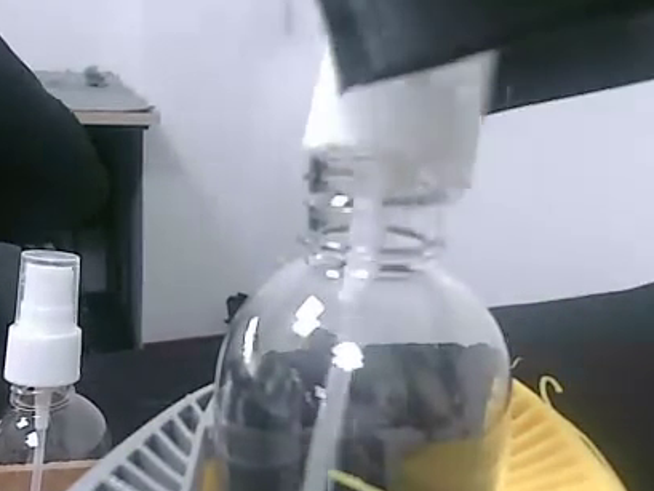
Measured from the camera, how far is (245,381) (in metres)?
0.103

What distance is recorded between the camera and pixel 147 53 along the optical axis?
5.468 feet

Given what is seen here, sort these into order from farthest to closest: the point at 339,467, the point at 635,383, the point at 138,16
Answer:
the point at 138,16
the point at 635,383
the point at 339,467

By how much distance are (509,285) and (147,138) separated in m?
1.042

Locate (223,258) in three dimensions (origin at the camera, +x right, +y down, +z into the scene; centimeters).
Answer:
(-26.1, 3.2, 182.1)

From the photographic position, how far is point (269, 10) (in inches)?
63.30

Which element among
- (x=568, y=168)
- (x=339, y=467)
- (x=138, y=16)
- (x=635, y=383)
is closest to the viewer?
(x=339, y=467)

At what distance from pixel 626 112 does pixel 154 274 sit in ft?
4.229

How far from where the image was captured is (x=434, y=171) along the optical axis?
0.102m

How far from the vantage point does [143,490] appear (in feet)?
0.316

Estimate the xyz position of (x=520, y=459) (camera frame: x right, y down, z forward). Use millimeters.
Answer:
(28, 31, 102)

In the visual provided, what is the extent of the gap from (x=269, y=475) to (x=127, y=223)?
1655mm

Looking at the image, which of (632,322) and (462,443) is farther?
(632,322)

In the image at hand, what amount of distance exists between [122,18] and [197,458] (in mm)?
1683

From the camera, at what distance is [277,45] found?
160.0 cm

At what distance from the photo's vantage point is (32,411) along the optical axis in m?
0.235

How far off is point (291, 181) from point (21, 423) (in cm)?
151.8

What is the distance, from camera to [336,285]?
102mm

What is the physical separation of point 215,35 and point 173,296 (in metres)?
0.635

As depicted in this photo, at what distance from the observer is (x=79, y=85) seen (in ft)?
5.340

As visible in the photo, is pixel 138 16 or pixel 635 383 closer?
pixel 635 383

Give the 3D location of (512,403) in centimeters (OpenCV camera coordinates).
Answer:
(2.9, 2.5, 11.2)

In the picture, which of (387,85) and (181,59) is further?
(181,59)
